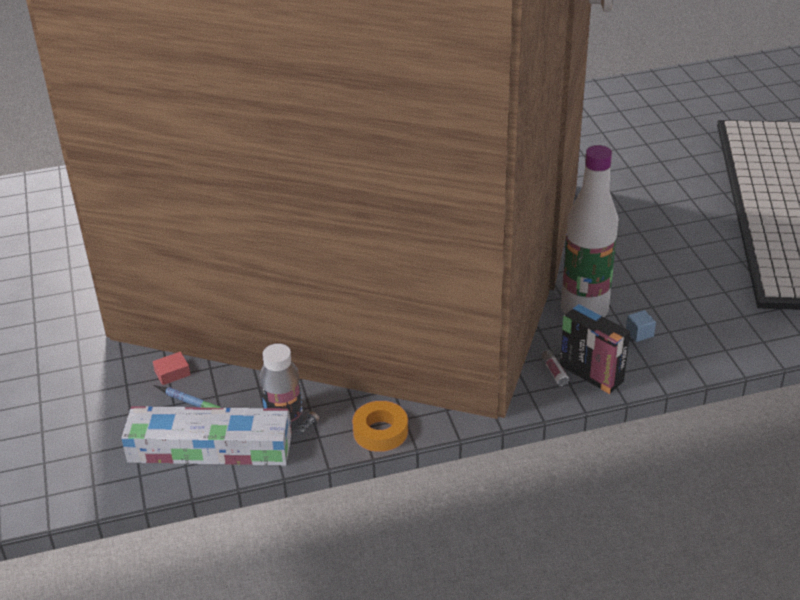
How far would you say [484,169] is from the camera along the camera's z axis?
3.896 ft

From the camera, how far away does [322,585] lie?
2.049 metres

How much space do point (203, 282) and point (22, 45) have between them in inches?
96.20

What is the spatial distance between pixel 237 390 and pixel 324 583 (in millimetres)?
715

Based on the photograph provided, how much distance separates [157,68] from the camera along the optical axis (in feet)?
4.048

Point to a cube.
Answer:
(640, 325)

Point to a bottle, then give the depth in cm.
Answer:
[281, 383], 134.2 cm

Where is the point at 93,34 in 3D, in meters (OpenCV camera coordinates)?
(-0.309, -0.268, 1.232)

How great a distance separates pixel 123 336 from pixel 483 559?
850 millimetres

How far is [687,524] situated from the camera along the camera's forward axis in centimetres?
213.0

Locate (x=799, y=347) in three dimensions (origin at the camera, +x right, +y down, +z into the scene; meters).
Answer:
(0.483, 0.057, 1.476)

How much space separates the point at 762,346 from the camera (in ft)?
4.854

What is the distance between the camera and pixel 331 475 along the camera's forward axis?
1.346 m

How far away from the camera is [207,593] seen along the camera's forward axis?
2.042 meters

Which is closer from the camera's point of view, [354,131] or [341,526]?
[354,131]

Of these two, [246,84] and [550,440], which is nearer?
[246,84]

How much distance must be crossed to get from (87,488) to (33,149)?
1.985 metres

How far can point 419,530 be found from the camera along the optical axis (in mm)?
2135

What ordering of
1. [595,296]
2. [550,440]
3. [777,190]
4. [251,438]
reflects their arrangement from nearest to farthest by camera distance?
[251,438], [595,296], [777,190], [550,440]
